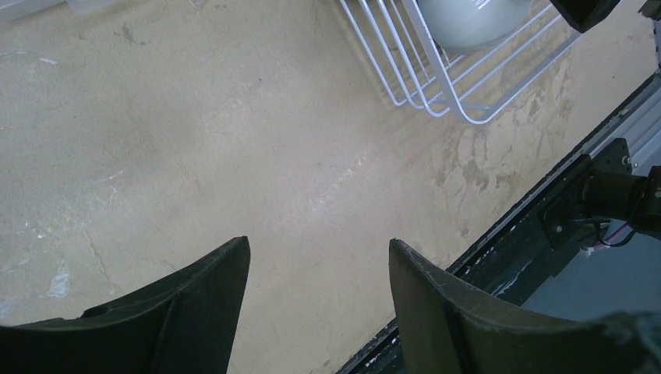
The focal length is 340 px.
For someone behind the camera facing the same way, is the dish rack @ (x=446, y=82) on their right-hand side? yes
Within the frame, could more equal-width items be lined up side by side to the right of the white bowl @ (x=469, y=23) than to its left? no
